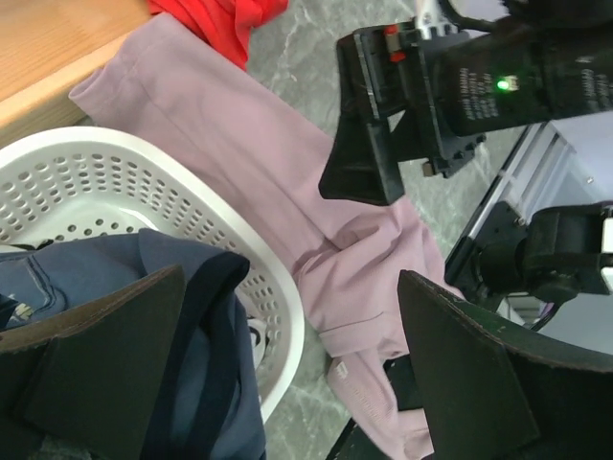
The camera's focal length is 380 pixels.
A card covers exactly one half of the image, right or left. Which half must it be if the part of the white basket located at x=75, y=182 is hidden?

Left.

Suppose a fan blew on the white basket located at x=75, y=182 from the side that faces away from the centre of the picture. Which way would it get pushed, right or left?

Right.

